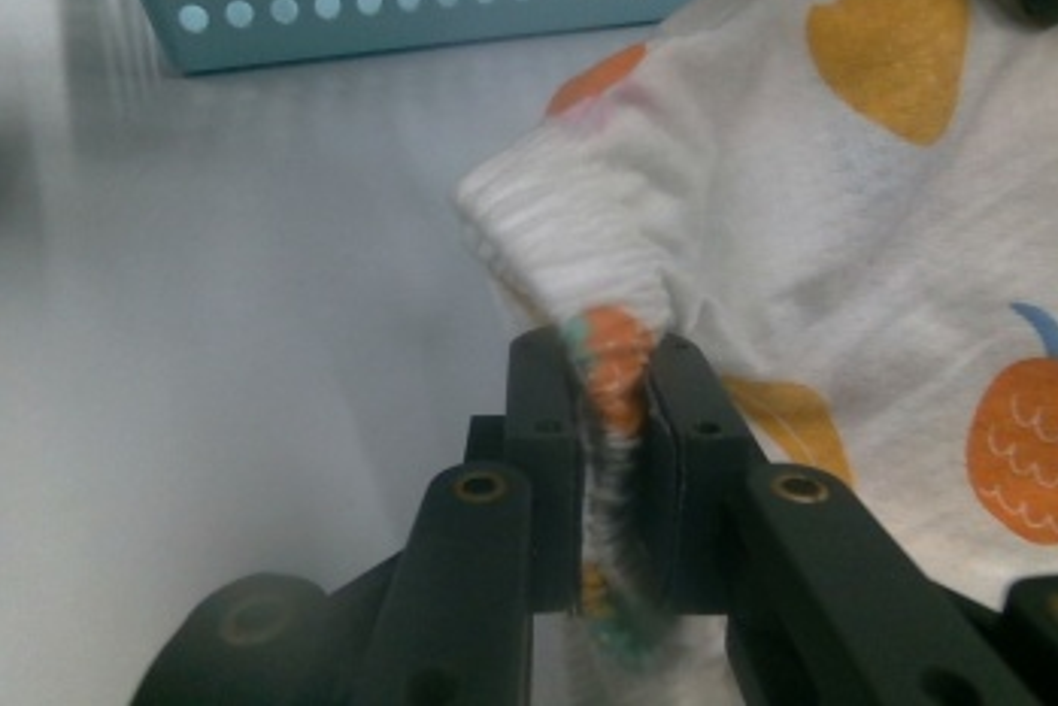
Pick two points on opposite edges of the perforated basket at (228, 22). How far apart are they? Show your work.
Real size: about 17.8 cm
Edge pixels: (153, 25), (613, 25)
Size in pixels = 613 - 153 = 460 px
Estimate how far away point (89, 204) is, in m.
0.204
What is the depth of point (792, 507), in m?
0.065
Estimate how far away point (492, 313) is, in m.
0.196
